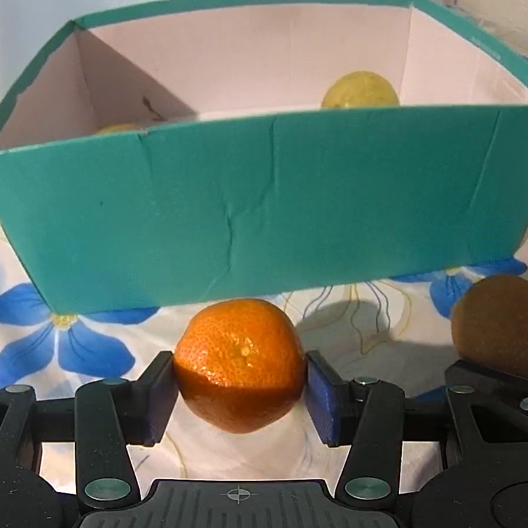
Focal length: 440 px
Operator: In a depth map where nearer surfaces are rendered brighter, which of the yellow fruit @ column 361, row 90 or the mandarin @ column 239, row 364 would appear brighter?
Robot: The mandarin.
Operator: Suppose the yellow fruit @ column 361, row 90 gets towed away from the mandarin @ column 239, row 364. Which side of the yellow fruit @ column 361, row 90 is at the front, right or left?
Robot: Right.
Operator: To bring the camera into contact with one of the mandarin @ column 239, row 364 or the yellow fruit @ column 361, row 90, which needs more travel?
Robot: The yellow fruit.
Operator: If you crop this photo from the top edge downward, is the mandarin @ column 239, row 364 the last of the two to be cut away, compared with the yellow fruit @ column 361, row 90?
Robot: Yes.
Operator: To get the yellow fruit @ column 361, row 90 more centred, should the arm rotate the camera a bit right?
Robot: Yes.
